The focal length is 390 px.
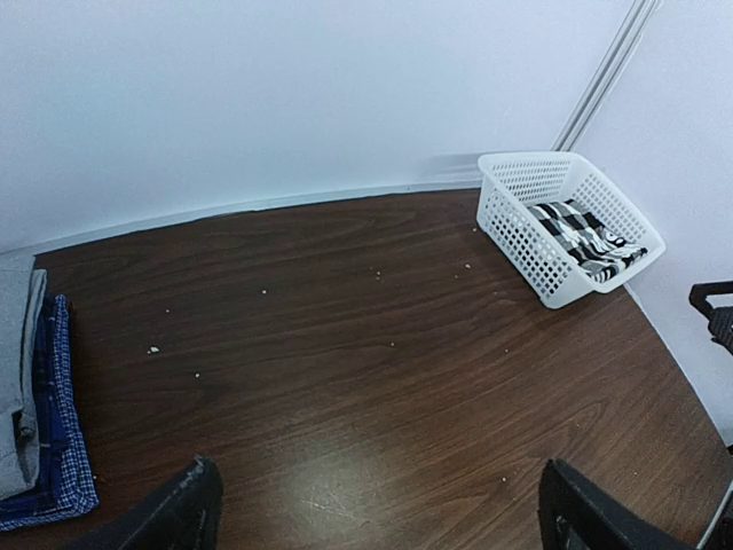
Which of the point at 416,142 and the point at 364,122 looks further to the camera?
the point at 416,142

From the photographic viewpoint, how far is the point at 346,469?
0.323 m

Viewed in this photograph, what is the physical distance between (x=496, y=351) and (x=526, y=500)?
18.3 cm

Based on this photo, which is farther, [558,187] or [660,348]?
[558,187]

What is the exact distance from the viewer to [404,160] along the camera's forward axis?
597mm

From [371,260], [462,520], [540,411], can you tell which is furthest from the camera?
[371,260]

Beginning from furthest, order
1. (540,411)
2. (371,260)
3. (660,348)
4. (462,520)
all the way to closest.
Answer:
(660,348) → (371,260) → (540,411) → (462,520)

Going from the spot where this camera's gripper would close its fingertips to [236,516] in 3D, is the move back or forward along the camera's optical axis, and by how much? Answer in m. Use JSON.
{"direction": "forward", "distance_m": 0.180}

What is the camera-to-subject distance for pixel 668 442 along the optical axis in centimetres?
42.4

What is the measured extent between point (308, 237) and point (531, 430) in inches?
14.21

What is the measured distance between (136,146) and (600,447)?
671mm

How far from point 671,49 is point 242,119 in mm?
734

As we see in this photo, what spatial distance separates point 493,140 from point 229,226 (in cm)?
47.6

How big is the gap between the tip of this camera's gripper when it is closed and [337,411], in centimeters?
27.5

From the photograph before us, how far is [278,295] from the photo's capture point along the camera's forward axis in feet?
1.389

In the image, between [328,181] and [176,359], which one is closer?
[176,359]

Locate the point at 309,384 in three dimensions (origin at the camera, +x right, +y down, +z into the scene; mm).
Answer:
(-65, 96, 368)

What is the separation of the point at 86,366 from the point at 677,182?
0.912m

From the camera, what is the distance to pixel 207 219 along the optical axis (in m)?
0.467

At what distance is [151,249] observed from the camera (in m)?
0.415

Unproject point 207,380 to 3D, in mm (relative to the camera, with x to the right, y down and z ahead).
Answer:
(-162, 91, 341)

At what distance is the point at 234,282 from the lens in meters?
0.418

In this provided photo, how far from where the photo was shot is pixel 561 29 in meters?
0.483

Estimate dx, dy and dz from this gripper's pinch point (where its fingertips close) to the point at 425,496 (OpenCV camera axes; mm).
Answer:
(45, 144, 231)

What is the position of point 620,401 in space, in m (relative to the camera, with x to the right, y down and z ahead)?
(0.343, 0.161, 0.451)

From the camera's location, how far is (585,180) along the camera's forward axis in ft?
2.232

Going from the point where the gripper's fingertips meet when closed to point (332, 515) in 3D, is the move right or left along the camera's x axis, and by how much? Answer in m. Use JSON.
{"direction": "left", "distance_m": 0.039}
